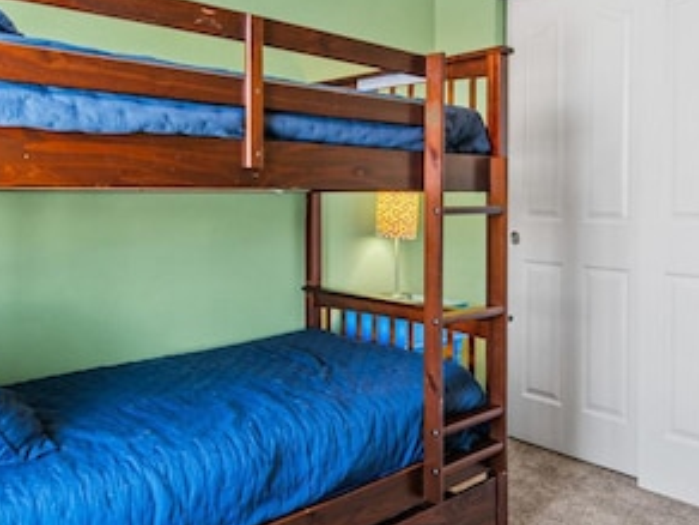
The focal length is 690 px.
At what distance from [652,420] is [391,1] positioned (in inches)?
87.6

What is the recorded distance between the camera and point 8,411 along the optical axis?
147cm

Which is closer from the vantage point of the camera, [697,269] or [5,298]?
[5,298]

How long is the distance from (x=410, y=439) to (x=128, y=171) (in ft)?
3.82

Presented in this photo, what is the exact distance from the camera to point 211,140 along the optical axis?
1.50 metres

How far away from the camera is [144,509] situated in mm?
1459

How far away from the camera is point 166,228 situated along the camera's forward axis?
2550 millimetres

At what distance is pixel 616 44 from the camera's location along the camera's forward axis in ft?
9.68

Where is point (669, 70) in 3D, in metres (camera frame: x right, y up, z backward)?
(1.26, 0.77, -2.72)

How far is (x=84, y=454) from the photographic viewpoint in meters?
1.51

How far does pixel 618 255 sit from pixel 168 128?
2.25m

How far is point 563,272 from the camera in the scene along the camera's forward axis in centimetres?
324

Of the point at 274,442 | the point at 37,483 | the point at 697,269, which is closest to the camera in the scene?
the point at 37,483

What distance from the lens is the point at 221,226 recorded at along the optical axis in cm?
272

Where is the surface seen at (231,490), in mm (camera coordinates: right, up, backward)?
(-271, -506, -1612)

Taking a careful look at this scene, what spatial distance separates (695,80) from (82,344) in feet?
8.07

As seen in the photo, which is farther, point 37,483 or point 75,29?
point 75,29

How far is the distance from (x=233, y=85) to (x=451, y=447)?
4.50 feet

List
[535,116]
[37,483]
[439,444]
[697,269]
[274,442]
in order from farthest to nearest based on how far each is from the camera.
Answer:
[535,116] > [697,269] > [439,444] > [274,442] > [37,483]

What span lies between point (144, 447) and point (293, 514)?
0.42m

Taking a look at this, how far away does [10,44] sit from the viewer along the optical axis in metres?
1.18

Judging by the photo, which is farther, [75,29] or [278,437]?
[75,29]

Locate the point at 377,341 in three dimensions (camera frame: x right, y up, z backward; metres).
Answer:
(0.10, -0.29, -2.72)
